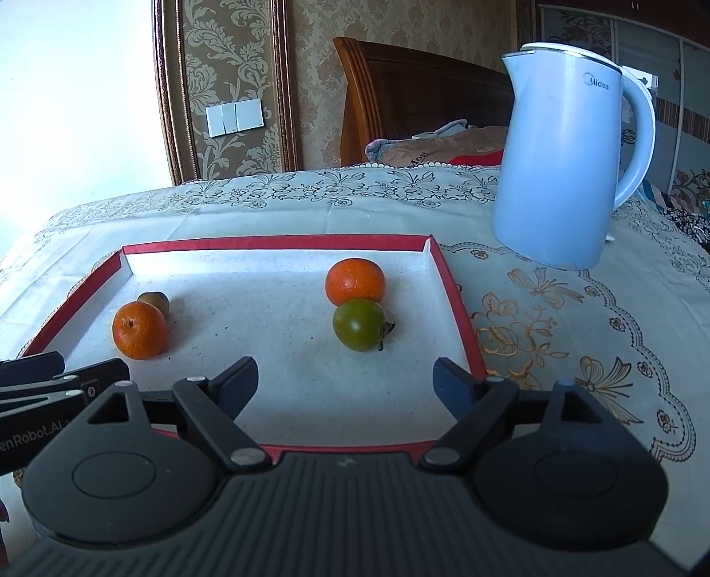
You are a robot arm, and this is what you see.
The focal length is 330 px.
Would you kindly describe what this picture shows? A dark gripper reaches toward a white tray with a red rim holding two orange fruits, a green fruit and a small brown round item, on an embroidered tablecloth beside a light blue kettle, with a wooden bed frame in the background.
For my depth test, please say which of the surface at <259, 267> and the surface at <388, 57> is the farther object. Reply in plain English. Of the surface at <259, 267> and the surface at <388, 57>, the one farther from the camera is the surface at <388, 57>.
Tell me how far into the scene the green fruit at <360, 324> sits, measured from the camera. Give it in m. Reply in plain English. The distance from the camera to the green fruit at <360, 324> is 0.201m.
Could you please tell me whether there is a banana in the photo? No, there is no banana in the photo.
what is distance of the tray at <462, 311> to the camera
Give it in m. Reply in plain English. The tray at <462, 311> is at a depth of 0.198m.
